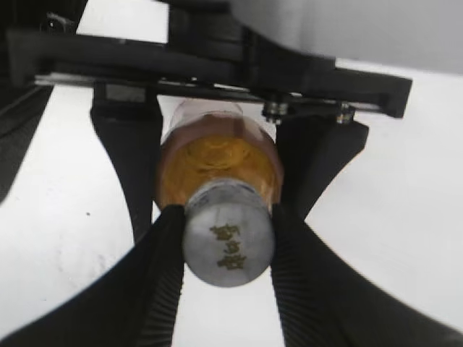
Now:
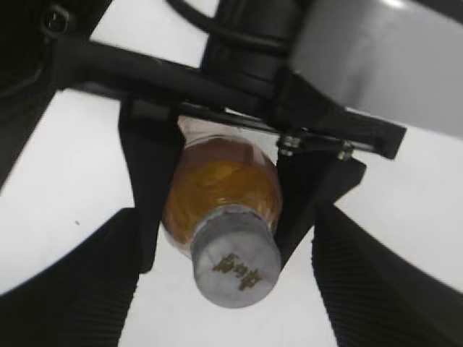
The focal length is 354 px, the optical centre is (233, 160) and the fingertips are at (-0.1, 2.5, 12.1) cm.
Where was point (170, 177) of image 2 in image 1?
[155, 158]
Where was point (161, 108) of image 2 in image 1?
[136, 89]
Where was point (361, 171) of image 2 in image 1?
[364, 134]
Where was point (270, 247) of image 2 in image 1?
[260, 218]
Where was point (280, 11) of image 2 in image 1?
out of view
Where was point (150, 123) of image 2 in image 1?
[127, 105]
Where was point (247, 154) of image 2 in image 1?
[238, 128]
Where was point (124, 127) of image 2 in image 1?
[96, 113]
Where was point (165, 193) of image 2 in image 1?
[153, 174]
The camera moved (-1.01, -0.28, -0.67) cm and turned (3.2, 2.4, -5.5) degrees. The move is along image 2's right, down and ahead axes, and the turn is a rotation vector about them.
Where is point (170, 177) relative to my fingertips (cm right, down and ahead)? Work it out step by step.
Match in image 1: (155, 158)
Lens distortion: small
Without the rotation = (155, 158) rotated by (-3.2, -2.4, 5.5) degrees = (139, 170)
Shift in x = 139 - 170 = -31 px
Pixels from centre = 139 - 233 = -94 px
Depth = (focal length · move right - pixels from centre · move ahead) / shift = (354 · (-1.01) - (-94) · (-0.67)) / (-31) = (-357.54 - 62.98) / (-31) = -420.52 / (-31) = 13.6 cm
Right of the camera = (x - centre x) · depth / focal length = (170 - 233) · 13.6 / 354 = -2.4 cm
Down from the camera = (y - centre y) · depth / focal length = (177 - 160) · 13.6 / 354 = 0.7 cm
From the fingertips = (right, down, depth) - fingertips = (-2.4, 0.7, 13.6) - (-0.1, 2.5, 12.1) = (-2.3, -1.8, 1.5) cm
Between the fingers? no
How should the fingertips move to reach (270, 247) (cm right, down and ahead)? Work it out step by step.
Match in image 1: (260, 218)
Lens distortion: small
Without the rotation = (260, 218) rotated by (-3.2, -2.4, 5.5) degrees = (239, 240)
Shift in x = 239 - 270 = -31 px
Pixels from centre = 239 - 233 = 6 px
Depth = (focal length · move right - pixels from centre · move ahead) / shift = (354 · (-1.01) - 6 · (-0.67)) / (-31) = (-357.54 - (-4.02)) / (-31) = -353.52 / (-31) = 11.4 cm
Right of the camera = (x - centre x) · depth / focal length = (270 - 233) · 11.4 / 354 = 1.2 cm
Down from the camera = (y - centre y) · depth / focal length = (247 - 160) · 11.4 / 354 = 2.8 cm
From the fingertips = (right, down, depth) - fingertips = (1.2, 2.8, 11.4) - (-0.1, 2.5, 12.1) = (1.3, 0.3, -0.7) cm
Between the fingers? yes
